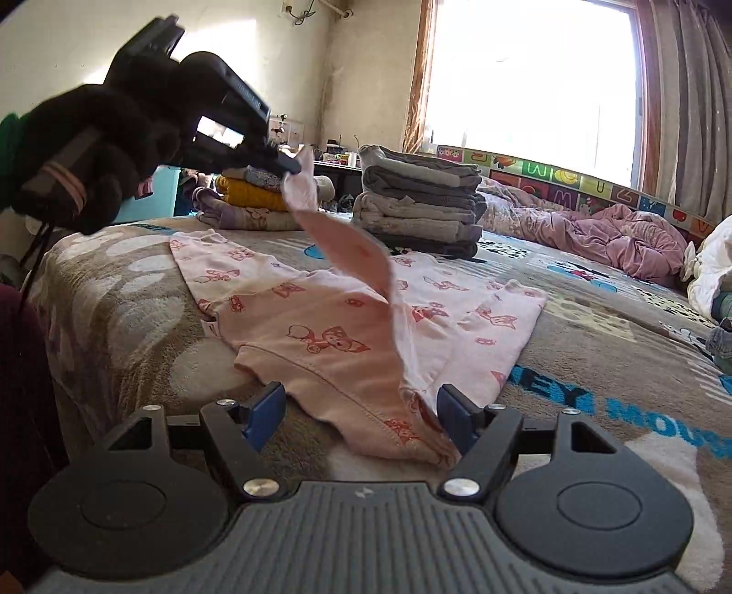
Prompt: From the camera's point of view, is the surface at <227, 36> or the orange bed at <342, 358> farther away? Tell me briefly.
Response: I don't see an orange bed.

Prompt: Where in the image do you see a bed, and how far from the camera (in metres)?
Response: <594, 329>, 0.33 m

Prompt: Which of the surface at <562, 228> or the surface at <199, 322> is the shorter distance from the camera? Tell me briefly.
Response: Closer: the surface at <199, 322>

